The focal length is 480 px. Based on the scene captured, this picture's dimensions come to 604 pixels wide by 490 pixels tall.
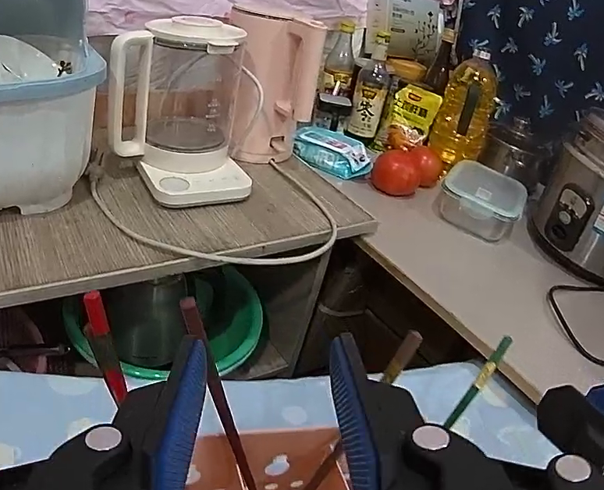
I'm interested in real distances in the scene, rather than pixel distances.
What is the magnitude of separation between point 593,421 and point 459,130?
2.766ft

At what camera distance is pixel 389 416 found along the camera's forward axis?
3.54 inches

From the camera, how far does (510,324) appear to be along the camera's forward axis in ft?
1.969

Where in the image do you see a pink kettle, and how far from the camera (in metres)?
[278,83], 0.699 metres

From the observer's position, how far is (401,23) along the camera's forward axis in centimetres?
104.2

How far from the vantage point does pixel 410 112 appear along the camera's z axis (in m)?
0.953

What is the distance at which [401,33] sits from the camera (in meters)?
1.052

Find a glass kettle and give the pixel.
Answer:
(188, 114)

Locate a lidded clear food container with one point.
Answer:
(482, 200)

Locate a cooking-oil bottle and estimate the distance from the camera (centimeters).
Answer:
[465,110], 86.8 centimeters

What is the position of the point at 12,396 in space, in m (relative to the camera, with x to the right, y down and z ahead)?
(-0.271, 0.148, 0.380)

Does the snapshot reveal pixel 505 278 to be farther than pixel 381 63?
No

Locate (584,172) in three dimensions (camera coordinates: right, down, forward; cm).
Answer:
(46.4, -11.3, 68.4)

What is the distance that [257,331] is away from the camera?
0.782 meters

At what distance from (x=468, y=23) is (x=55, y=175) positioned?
1.077m

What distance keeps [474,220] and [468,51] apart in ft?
1.990

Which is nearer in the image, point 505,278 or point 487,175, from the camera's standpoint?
point 505,278

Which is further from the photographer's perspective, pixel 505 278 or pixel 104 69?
pixel 505 278

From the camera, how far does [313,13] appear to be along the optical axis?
914mm

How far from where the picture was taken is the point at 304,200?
701 mm

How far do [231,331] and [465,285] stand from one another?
39.8 centimetres
